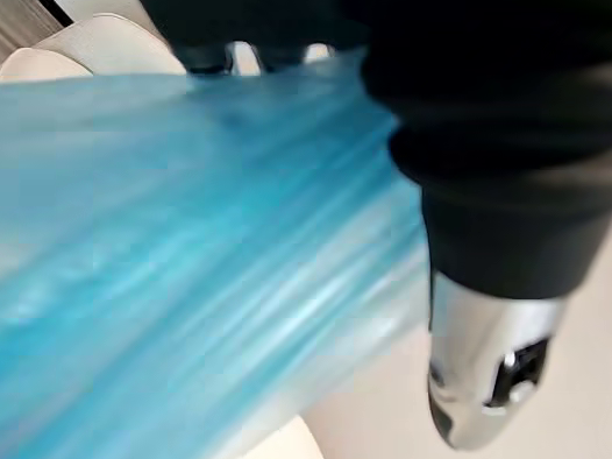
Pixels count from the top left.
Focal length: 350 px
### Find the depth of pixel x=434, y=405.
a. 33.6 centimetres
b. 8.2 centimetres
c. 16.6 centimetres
b

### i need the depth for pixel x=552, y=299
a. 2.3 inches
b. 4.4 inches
a

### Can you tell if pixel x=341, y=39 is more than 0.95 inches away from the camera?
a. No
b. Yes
b

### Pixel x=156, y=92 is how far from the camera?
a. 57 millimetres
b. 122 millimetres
b

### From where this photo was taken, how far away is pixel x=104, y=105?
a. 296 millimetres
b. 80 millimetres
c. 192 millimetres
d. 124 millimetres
d

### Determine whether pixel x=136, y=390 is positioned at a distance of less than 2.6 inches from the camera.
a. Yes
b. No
b

